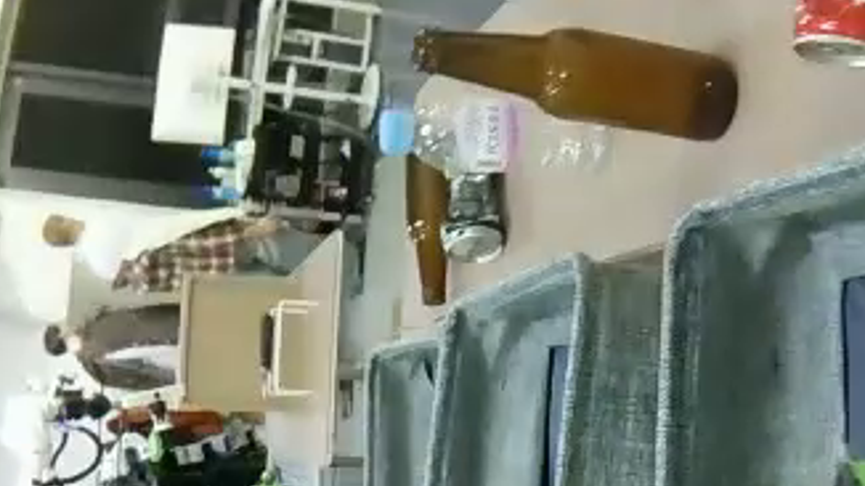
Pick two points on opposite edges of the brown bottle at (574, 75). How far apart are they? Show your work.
Physical size ≈ 5.1 cm
Opposite edges: (568, 119), (582, 30)
Size in pixels = √((582 - 568)² + (119 - 30)²) = 90 px
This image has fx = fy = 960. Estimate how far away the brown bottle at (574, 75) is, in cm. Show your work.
Depth = focal length · physical size / size in pixels = 960 · 5.1 / 90 = 54.4 cm
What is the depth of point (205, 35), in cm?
455.8
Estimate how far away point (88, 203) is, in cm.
481.1
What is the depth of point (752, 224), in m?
0.44
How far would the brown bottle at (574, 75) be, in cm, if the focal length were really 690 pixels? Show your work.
Depth = focal length · physical size / size in pixels = 690 · 5.1 / 90 = 39.1 cm
